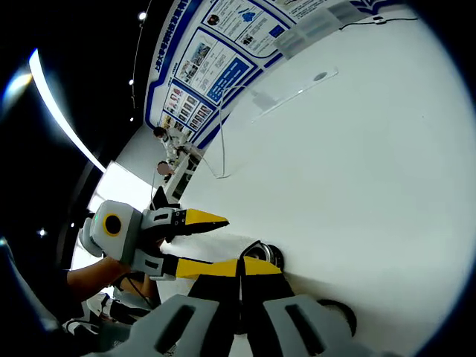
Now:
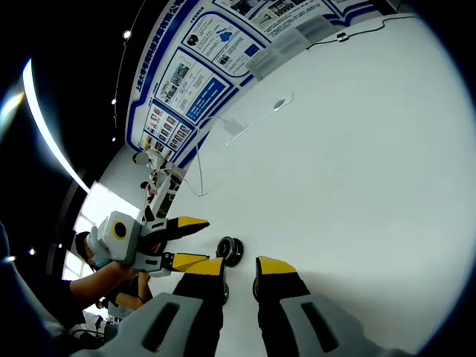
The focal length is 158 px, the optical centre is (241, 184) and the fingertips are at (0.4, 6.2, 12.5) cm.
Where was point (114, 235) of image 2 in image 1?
[105, 232]
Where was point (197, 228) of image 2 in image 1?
[211, 227]
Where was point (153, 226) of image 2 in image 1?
[156, 218]
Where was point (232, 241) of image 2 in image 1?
[267, 249]
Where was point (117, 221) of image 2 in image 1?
[110, 213]
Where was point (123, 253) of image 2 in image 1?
[118, 253]
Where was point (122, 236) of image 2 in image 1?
[115, 232]
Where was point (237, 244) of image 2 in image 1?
[275, 252]
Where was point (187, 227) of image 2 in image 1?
[196, 225]
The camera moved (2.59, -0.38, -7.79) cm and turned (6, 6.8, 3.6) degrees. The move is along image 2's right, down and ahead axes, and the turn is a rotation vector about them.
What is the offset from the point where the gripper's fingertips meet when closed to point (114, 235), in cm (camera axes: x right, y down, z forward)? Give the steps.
Match in image 1: (105, 232)
Lens distortion: too large to triangulate
Depth ≈ 16.3 cm
Right of the camera ≈ -18.0 cm
Down from the camera ≈ 7.3 cm
From the fingertips = (right, down, depth) - fingertips = (-18.0, 7.3, 16.3) - (0.4, 6.2, 12.5) = (-18.4, 1.1, 3.8) cm
Between the fingers? no
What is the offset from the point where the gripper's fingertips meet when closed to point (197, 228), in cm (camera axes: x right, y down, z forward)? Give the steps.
Match in image 1: (211, 227)
Lens distortion: small
With the camera's turn undone = (211, 227) rotated by (-6, -6.8, -3.6) degrees = (193, 250)
Shift in y = 250 - 228 = 22 px
Pixels from centre = 250 - 184 = 66 px
Depth = (focal length · move down - pixels from centre · move ahead) / shift = (158 · (-0.38) - 66 · (-7.79)) / 22 = (-60.04 - (-514.14)) / 22 = 454.1 / 22 = 20.6 cm
Right of the camera ≈ -6.0 cm
Down from the camera ≈ 6.1 cm
From the fingertips = (right, down, depth) - fingertips = (-6.0, 6.1, 20.6) - (0.4, 6.2, 12.5) = (-6.4, -0.1, 8.1) cm
Between the fingers? no
